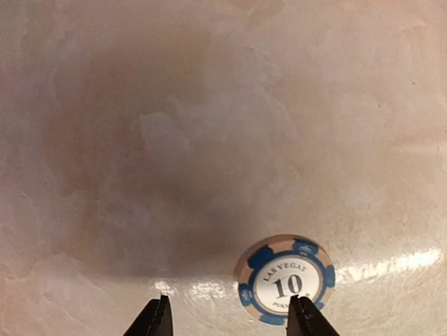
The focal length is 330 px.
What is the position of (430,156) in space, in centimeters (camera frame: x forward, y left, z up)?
(11.7, -8.6, 0.4)

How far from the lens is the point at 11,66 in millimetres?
113

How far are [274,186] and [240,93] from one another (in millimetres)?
36

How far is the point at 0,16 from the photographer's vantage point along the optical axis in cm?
10.9

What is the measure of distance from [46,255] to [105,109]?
0.07m

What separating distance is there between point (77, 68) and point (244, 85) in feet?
0.21

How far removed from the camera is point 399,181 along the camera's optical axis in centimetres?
11.8

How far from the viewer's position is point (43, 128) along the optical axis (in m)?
0.12

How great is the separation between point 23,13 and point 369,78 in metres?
0.14

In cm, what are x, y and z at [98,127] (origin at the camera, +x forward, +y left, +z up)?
(11.7, 4.8, 1.5)

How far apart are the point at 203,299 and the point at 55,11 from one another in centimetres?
13.4

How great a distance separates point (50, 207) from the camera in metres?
0.12

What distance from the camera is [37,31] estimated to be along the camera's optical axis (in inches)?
4.36

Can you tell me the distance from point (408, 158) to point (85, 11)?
142 mm

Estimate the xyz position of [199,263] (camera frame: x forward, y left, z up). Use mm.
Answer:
(125, 9, -38)

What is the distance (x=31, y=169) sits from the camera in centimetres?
12.0

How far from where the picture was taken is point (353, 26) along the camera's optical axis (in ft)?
0.36

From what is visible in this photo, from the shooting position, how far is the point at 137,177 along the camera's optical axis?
0.393 ft
